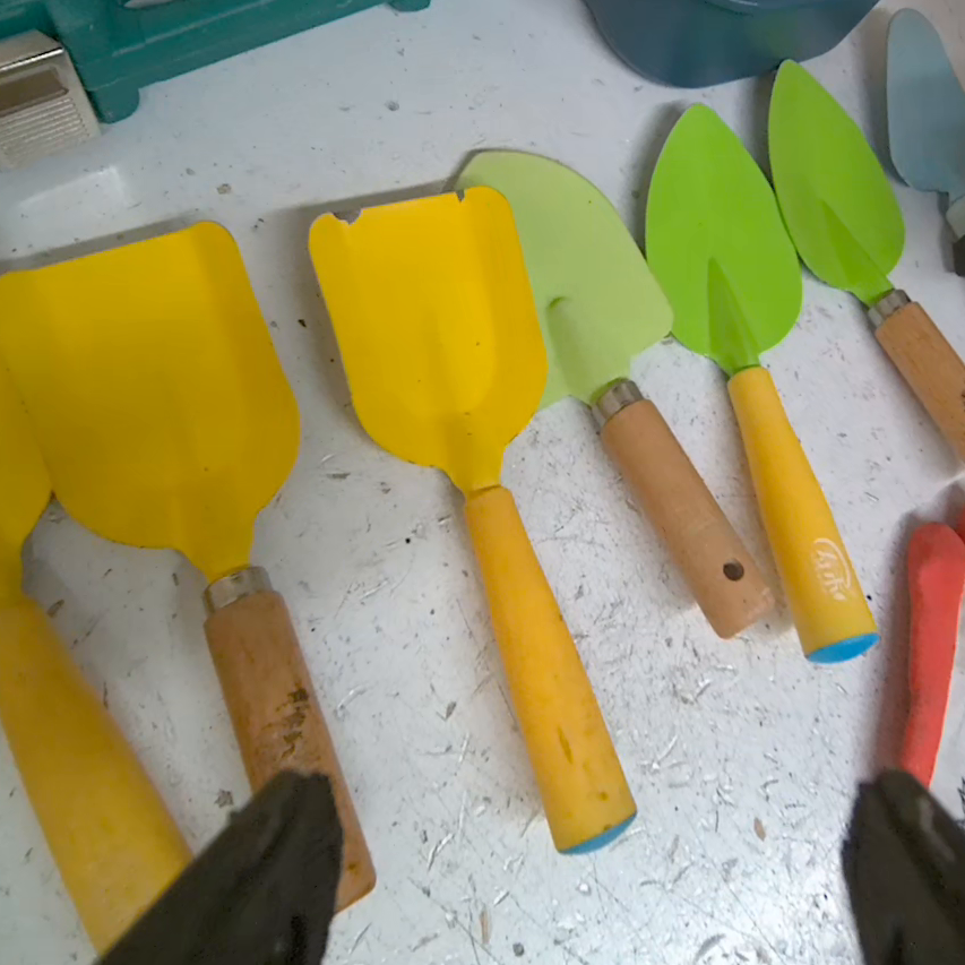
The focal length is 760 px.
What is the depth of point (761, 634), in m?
0.278
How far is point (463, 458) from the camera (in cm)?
25.9
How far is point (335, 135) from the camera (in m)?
0.289
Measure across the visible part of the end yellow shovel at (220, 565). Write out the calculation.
True span: about 18.6 cm
Endpoints: (101, 253), (349, 903)
Span in the image = sqrt((349 - 101)^2 + (903 - 253)^2) = 696 px
